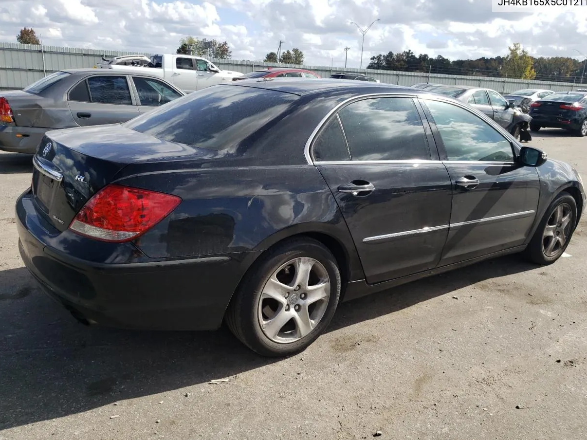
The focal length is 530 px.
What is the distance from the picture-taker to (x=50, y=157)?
3.20m

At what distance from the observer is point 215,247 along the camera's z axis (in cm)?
280

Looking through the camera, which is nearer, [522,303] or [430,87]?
[522,303]

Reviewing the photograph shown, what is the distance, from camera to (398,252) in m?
3.67

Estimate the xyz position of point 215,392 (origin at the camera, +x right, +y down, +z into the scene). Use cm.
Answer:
(-42, 94, 292)

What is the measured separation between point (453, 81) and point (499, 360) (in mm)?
41989

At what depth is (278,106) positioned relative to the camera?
341cm

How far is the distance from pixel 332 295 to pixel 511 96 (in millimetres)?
25329

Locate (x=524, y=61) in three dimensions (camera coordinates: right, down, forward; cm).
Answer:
(3004, -2060, 6955)

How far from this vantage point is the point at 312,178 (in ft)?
10.4

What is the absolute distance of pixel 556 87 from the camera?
47.8 m

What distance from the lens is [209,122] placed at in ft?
11.3

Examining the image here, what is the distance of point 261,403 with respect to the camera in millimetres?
2833

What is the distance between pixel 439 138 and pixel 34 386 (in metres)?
3.10

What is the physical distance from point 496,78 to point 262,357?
45.5m

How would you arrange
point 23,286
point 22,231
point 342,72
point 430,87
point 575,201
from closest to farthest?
point 22,231 → point 23,286 → point 575,201 → point 430,87 → point 342,72

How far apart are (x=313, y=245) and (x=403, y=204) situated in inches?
31.1

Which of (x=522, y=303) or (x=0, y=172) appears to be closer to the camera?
(x=522, y=303)

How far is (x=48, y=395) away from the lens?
9.08 ft

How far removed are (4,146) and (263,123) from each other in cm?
630

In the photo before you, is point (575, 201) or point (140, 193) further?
point (575, 201)

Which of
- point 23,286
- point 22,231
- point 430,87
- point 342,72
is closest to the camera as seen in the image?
point 22,231

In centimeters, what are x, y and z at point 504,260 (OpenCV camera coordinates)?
(211, 40, 535)
